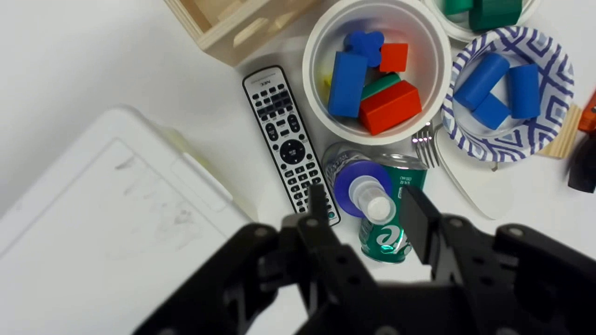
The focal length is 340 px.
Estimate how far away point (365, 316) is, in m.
0.073
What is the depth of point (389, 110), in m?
0.360
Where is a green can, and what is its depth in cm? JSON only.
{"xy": [383, 238], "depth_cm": 40.8}
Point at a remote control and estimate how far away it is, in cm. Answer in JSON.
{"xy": [270, 96], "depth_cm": 40.8}
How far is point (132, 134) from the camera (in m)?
0.307
